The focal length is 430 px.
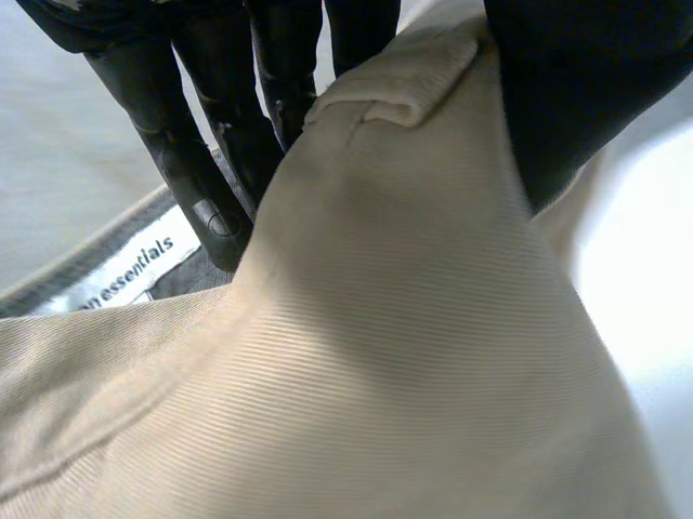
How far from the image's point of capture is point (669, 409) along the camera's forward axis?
1.401ft

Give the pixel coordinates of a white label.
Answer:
[125,276]

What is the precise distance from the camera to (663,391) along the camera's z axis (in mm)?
443

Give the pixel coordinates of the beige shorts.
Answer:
(433,358)

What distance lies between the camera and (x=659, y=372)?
1.510 ft

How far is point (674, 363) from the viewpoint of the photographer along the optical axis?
45.7 centimetres
